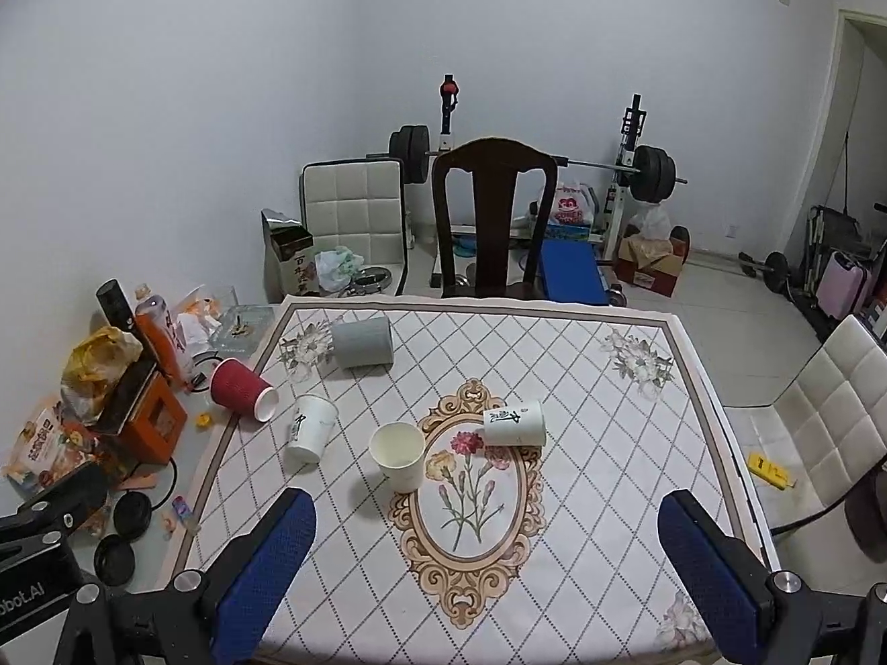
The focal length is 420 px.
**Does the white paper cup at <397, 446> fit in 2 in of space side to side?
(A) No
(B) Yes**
A

